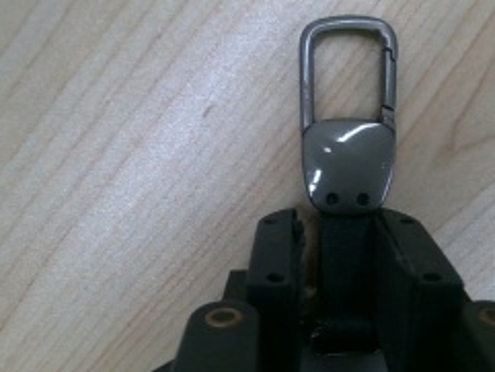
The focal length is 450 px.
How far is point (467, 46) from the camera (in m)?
0.101
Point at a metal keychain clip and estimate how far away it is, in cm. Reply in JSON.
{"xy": [348, 144], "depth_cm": 8.5}
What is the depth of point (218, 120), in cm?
10.6
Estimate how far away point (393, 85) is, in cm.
10.0
